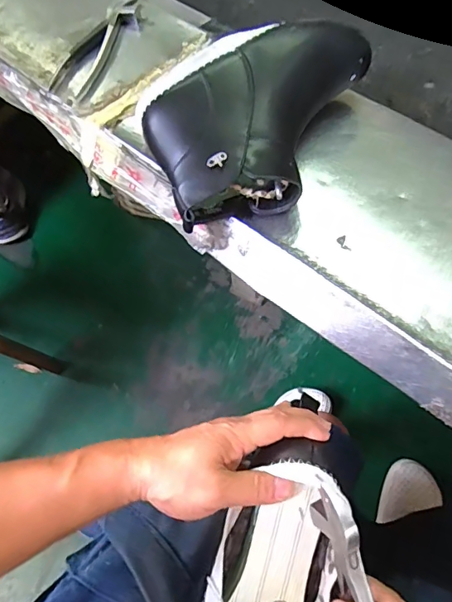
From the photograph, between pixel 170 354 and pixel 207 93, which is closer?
pixel 207 93

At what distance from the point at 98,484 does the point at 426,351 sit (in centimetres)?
27.3

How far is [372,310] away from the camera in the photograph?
398mm

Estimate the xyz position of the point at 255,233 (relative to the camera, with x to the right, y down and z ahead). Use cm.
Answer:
(2.8, -6.5, 44.9)

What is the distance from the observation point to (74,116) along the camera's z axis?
1.752ft

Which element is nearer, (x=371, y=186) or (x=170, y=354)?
(x=371, y=186)

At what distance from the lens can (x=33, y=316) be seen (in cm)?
119.2

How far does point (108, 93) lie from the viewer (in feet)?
1.778

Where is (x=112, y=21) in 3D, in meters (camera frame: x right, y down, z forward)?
(-0.145, -0.357, 0.593)

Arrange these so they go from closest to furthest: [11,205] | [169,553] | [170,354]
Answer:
[169,553] < [170,354] < [11,205]

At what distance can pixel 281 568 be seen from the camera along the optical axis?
35.8 cm

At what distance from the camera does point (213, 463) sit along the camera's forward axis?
0.336 meters

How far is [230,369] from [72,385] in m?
0.374

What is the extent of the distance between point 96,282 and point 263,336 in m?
0.479

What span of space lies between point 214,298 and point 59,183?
584 millimetres

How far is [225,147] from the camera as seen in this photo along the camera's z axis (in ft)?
1.382

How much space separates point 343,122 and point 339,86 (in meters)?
0.039

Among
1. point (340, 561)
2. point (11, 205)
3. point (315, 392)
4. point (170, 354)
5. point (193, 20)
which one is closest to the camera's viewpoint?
point (340, 561)

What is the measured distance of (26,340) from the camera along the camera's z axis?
112.9 cm

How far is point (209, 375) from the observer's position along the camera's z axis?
3.492 ft

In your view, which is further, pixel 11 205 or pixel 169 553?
pixel 11 205

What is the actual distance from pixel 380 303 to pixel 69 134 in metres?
0.416

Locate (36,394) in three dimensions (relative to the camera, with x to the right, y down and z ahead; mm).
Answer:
(-439, 216, 1079)
